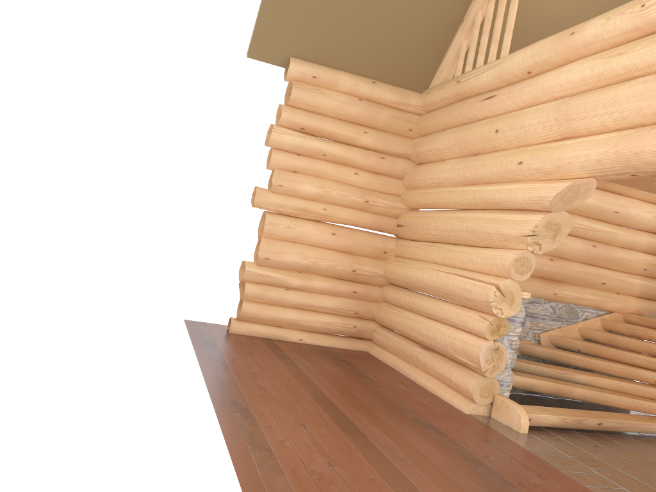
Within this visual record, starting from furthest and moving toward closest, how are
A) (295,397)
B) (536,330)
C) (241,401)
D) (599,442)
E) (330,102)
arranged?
(330,102), (536,330), (599,442), (295,397), (241,401)

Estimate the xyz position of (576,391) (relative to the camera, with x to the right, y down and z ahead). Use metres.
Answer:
(3.10, 1.82, 7.10)

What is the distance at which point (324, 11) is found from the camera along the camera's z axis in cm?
839

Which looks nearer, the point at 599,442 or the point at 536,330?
the point at 599,442

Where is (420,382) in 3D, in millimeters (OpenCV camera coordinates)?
(1241, 1825, 7617)

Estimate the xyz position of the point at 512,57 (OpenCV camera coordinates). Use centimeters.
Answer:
(231, -236, 712)

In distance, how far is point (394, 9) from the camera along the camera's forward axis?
8499 mm

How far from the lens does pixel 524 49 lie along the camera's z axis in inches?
272

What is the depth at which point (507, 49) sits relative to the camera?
763 cm

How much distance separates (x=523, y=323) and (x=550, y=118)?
3.27 meters

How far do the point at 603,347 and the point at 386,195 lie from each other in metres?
3.95

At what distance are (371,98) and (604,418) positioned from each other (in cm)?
568

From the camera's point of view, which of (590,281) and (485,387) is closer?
(485,387)

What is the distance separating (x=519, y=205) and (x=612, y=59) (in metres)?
1.76

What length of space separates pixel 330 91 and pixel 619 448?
6.28 metres

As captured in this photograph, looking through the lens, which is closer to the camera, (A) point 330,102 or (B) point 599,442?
(B) point 599,442

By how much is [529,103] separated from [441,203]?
1.98m

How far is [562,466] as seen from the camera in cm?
528

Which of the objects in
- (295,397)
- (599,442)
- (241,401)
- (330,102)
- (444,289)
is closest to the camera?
(241,401)

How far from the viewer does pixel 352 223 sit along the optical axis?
9344mm

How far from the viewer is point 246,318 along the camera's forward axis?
883 centimetres

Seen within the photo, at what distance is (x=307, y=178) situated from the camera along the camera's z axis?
29.5 feet

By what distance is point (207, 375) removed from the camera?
240 inches
